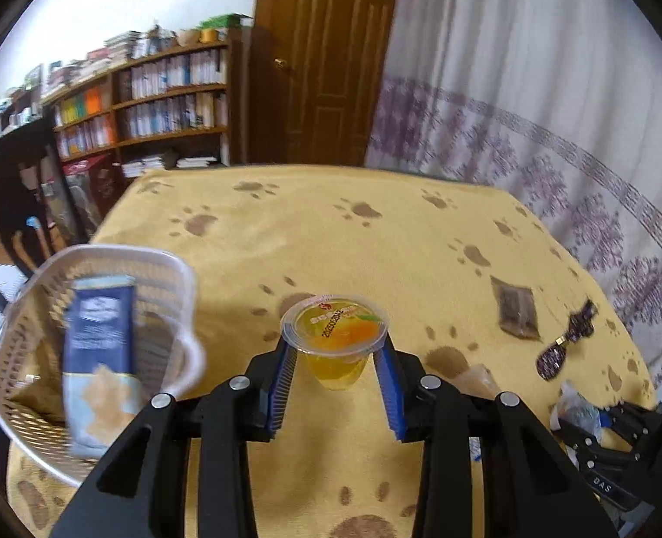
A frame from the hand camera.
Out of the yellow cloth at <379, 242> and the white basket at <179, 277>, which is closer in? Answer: The white basket, I think.
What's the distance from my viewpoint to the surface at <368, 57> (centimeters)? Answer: Close to 122.7 centimetres.
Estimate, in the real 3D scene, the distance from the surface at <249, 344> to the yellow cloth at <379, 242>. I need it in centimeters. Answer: They're about 19.3 centimetres apart.
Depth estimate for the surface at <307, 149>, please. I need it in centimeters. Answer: It's roughly 161.8 centimetres from the lens.
